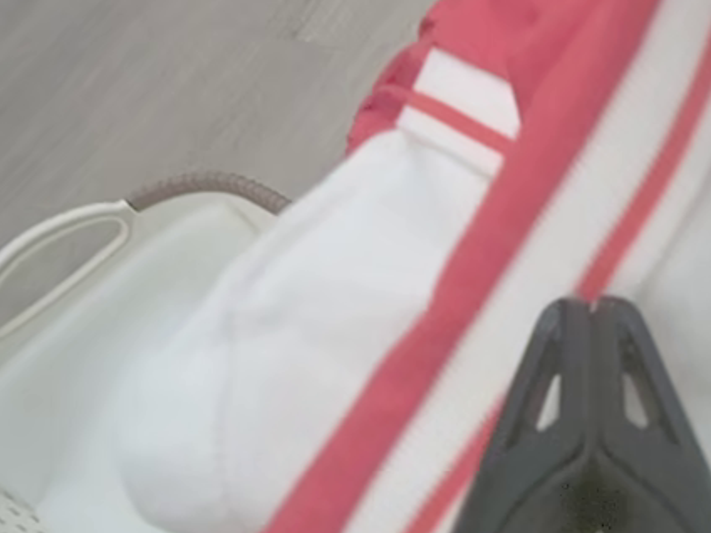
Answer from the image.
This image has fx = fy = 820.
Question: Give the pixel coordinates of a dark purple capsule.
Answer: no dark purple capsule visible

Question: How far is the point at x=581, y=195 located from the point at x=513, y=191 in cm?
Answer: roughly 1.1 centimetres

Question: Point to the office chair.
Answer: not in this picture

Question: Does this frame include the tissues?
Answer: no

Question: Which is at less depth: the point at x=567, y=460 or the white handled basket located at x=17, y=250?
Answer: the point at x=567, y=460

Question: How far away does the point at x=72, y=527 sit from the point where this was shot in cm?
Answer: roughly 52.3 centimetres

